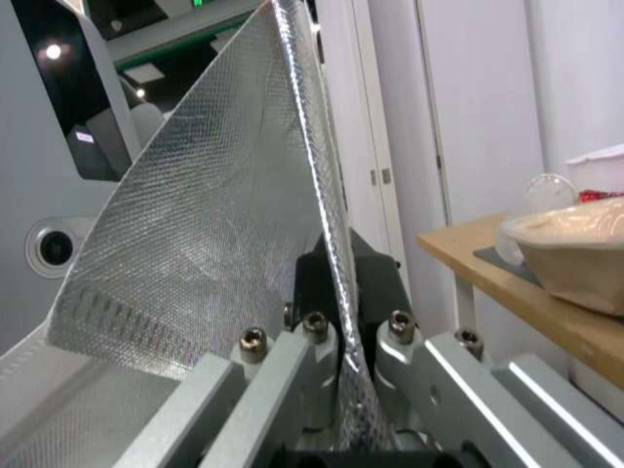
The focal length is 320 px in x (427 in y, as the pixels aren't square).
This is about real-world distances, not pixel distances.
The spot at pixel (164, 286) and the spot at pixel (374, 159) are 41 inches apart.
The distance from the camera to the spot at pixel (164, 286) is 6 inches.
The distance of the spot at pixel (127, 298) from the spot at pixel (480, 62) is about 55 inches.
Comparing the spot at pixel (198, 409) with the spot at pixel (364, 272), the nearer to the camera is the spot at pixel (198, 409).
The estimated depth of the spot at pixel (565, 106) from the camera is 45 inches.
Depth comparison of the spot at pixel (127, 298) and the spot at pixel (374, 159): the farther is the spot at pixel (374, 159).
